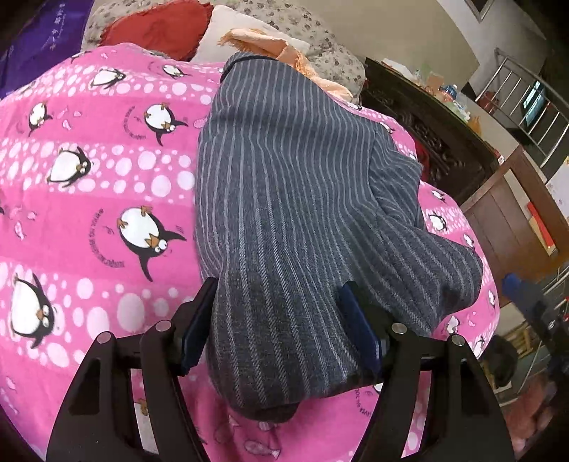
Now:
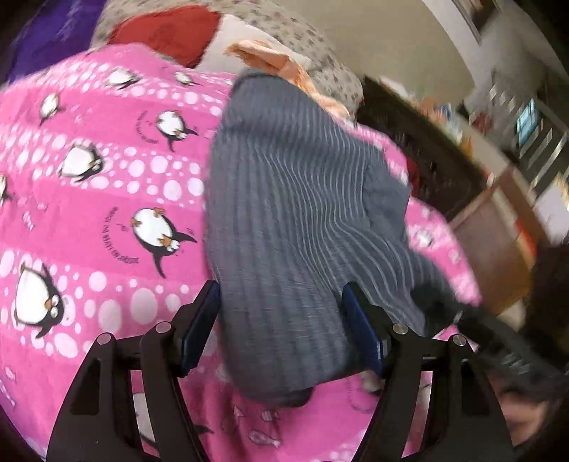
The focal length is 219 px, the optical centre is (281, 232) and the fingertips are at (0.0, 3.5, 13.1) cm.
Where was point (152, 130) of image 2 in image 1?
[139, 126]
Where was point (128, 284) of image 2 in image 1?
[115, 290]
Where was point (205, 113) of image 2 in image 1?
[195, 103]
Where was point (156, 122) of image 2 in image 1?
[143, 117]
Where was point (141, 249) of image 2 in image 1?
[127, 252]
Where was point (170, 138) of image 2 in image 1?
[157, 132]
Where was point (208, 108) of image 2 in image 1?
[198, 98]
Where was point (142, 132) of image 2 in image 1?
[129, 128]
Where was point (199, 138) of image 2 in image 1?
[189, 128]
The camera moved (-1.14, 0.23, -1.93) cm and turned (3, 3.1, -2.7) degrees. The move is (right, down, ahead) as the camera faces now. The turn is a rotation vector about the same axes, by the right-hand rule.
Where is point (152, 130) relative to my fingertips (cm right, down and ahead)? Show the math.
Match in image 1: (139, 126)
Lens distortion: too large to triangulate
Depth by eye ≈ 19.6 cm
Right of the camera ≈ -14.6 cm
Down from the camera ≈ -11.5 cm
Offset = (right, down, depth) - fingertips = (-14.6, -11.5, 19.6) - (0.0, 3.5, 13.1) = (-14.6, -15.0, 6.5) cm
Between the fingers? no
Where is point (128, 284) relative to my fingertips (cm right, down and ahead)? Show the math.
Match in image 1: (115, 290)
Lens distortion: too large to triangulate
Depth by eye ≈ 12.2 cm
Right of the camera ≈ -10.6 cm
Down from the camera ≈ 3.6 cm
Offset = (right, down, depth) - fingertips = (-10.6, 3.6, 12.2) - (0.0, 3.5, 13.1) = (-10.6, 0.1, -0.9) cm
Between the fingers? no
